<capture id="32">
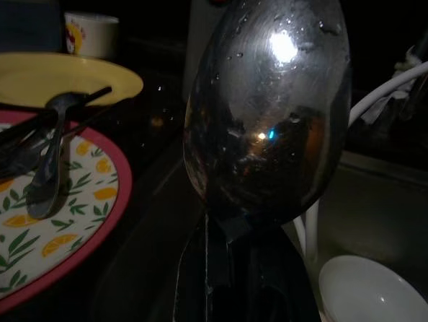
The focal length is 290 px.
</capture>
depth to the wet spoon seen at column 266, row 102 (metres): 0.067
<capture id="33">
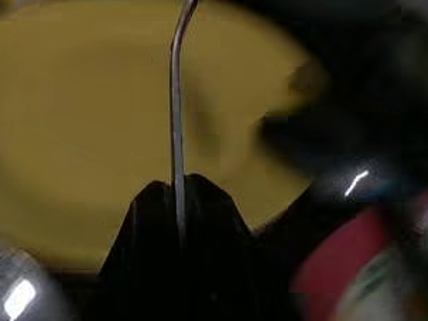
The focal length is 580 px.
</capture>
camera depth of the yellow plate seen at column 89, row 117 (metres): 0.312
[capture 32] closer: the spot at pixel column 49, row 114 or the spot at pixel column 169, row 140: spot at pixel column 49, row 114
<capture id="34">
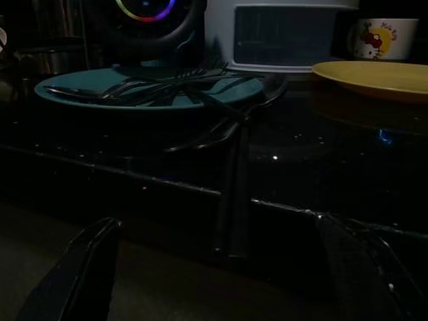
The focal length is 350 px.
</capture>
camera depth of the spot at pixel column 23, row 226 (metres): 0.285
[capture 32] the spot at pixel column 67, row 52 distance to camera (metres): 0.495
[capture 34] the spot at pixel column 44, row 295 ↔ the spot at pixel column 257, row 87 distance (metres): 0.303
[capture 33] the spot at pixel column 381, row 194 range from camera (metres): 0.270
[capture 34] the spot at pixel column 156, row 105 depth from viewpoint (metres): 0.294
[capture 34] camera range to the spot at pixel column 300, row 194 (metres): 0.179
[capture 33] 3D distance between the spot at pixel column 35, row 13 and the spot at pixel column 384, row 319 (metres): 0.247
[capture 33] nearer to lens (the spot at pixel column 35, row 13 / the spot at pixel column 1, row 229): spot at pixel column 1, row 229
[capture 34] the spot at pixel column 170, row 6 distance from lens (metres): 0.444
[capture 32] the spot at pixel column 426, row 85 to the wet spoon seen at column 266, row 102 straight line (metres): 0.428
